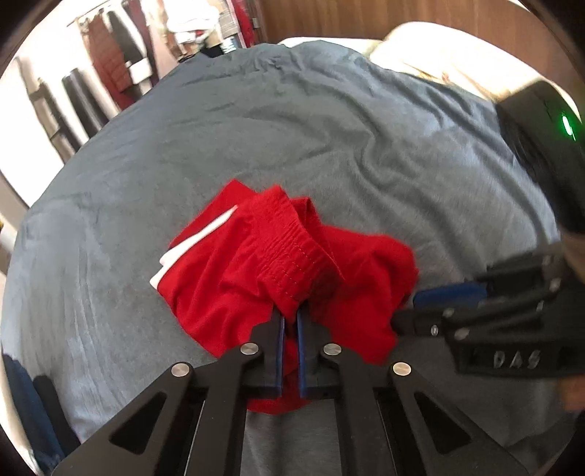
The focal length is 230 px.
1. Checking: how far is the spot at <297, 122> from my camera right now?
316 millimeters
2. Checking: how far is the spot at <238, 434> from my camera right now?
47 millimeters
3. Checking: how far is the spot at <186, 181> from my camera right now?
278 millimeters
